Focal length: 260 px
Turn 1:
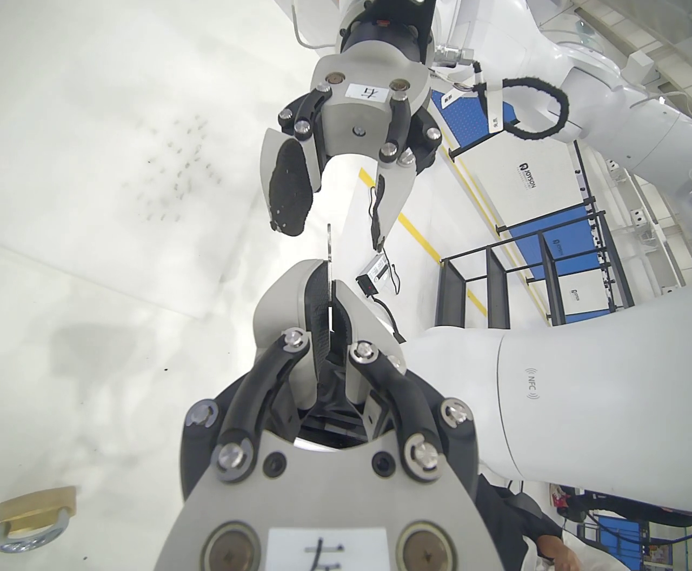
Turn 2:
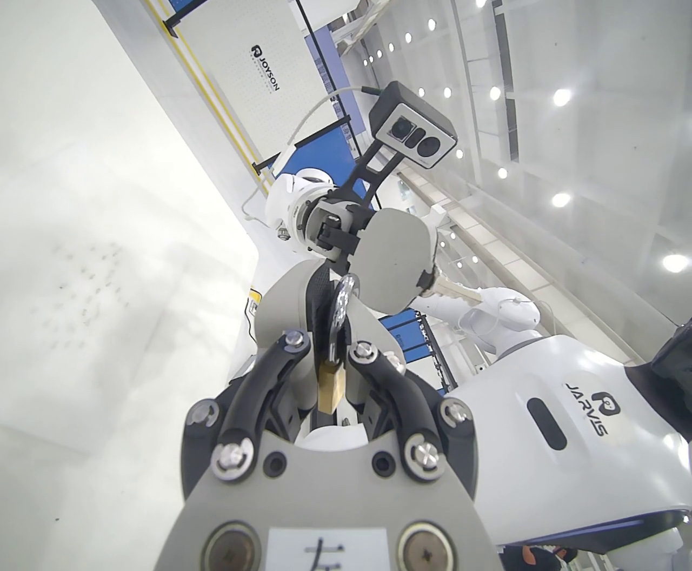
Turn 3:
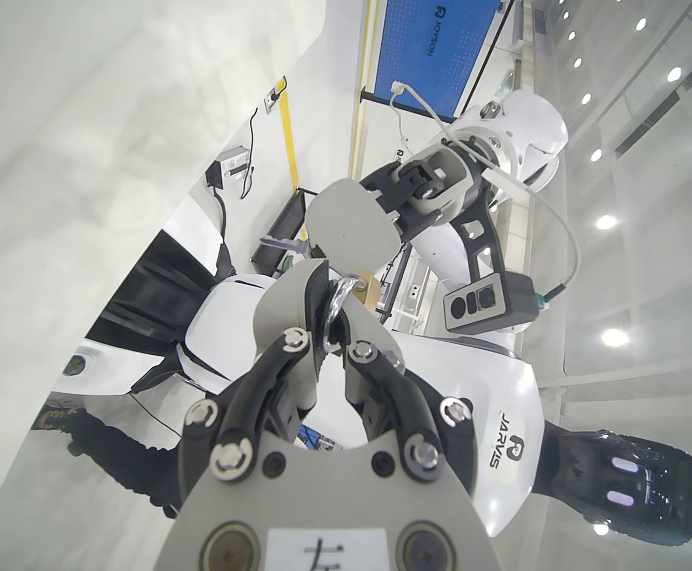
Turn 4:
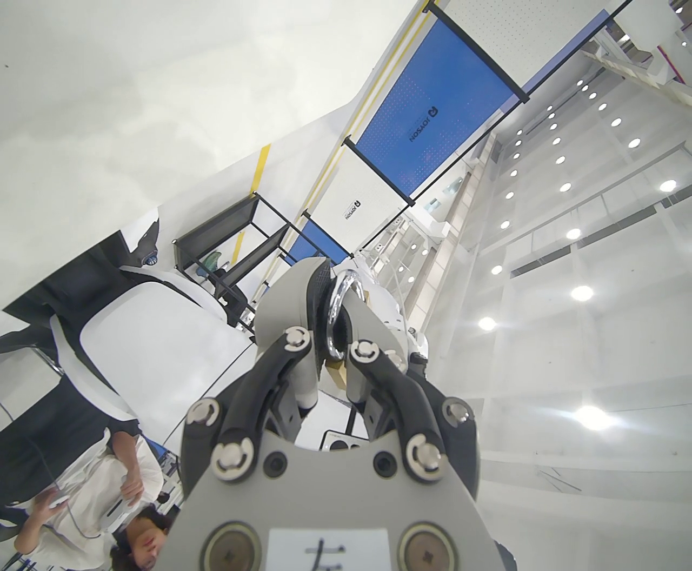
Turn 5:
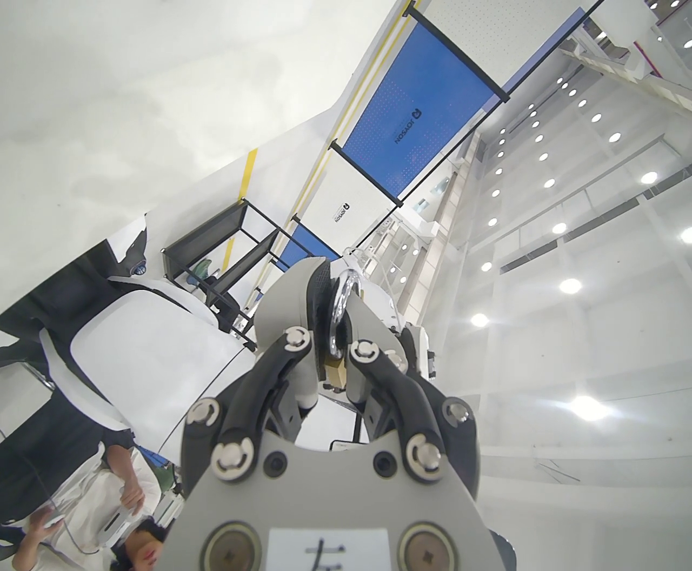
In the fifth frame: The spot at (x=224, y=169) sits 162.6 cm from the camera.
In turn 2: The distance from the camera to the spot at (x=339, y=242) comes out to 17.9 cm.
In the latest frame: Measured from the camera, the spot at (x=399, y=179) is 305.3 cm away.
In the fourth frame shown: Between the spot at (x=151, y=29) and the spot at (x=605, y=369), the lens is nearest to the spot at (x=151, y=29).
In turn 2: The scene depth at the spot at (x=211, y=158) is 204.5 cm.
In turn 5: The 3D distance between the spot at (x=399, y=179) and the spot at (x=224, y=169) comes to 210.4 cm.
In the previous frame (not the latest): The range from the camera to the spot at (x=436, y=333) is 914.5 cm.
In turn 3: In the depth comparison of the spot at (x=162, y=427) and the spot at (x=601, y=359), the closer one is the spot at (x=162, y=427).
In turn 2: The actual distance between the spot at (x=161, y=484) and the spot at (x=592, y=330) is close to 760.5 cm.
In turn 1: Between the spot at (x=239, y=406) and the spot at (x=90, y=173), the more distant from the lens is the spot at (x=90, y=173).
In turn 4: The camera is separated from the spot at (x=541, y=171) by 808.6 cm.
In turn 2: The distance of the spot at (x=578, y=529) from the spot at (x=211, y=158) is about 258.0 cm.
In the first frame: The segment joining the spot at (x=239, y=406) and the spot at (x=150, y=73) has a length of 35.9 cm.
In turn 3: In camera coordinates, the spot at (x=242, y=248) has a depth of 179.4 cm.
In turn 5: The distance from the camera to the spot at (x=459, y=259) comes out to 898.4 cm.
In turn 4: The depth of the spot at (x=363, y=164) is 324.9 cm.
